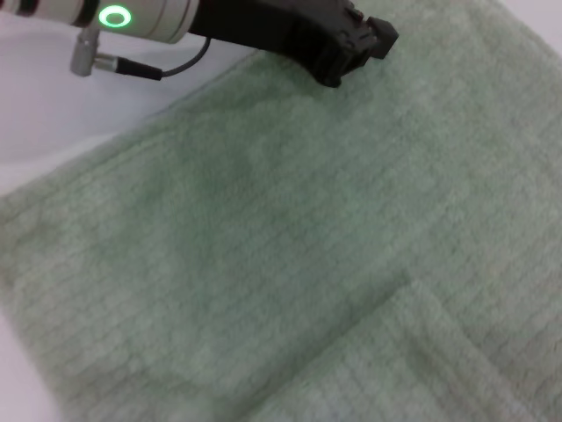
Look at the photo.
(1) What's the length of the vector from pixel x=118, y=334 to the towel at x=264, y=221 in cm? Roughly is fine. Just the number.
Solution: 10
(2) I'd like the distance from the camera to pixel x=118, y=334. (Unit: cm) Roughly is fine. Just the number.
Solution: 28
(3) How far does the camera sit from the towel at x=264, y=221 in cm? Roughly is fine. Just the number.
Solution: 31
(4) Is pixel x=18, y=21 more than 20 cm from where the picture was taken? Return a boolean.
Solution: True
